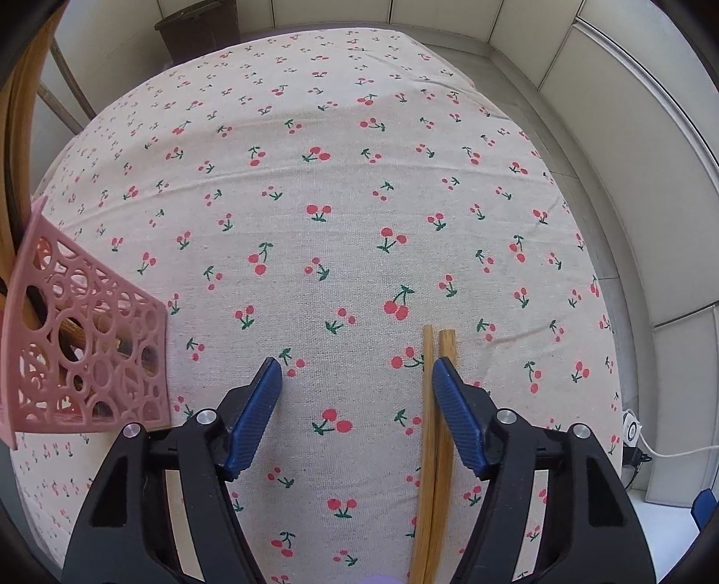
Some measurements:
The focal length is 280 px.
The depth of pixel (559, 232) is 6 inches.
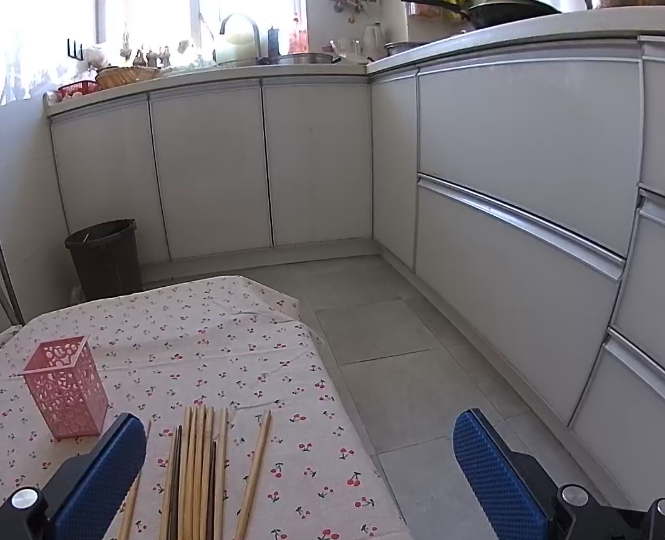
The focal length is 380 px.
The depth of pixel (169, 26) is 62 inches.
